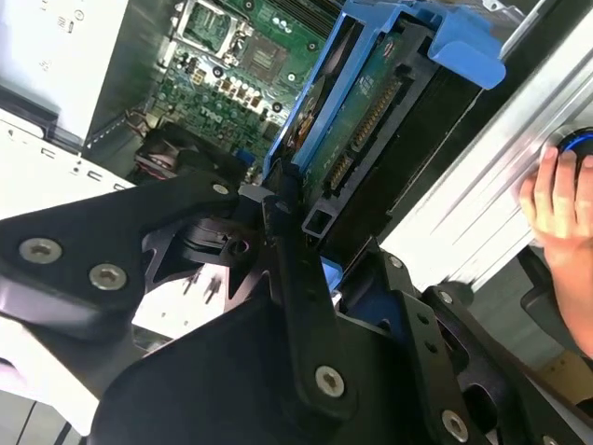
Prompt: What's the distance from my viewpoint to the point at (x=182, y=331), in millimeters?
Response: approx. 646 millimeters

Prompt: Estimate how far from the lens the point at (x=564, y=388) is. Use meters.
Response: approx. 1.880 meters

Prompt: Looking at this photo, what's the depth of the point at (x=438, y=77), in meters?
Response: approx. 0.095 meters

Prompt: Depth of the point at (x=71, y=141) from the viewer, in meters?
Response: approx. 0.296 meters

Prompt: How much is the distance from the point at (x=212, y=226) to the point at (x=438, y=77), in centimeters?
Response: approx. 7.3 centimeters

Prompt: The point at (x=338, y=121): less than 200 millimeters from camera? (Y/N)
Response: Y

